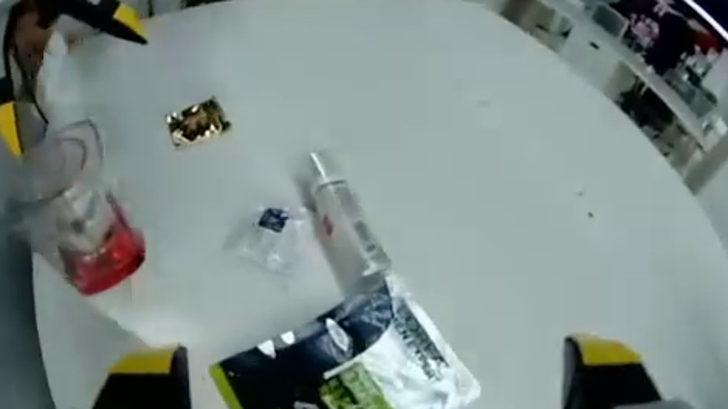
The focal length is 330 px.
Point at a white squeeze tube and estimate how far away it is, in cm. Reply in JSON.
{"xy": [355, 253], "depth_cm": 23.4}
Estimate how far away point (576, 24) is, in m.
1.599
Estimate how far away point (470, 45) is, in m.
0.612
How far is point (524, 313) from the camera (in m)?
0.258
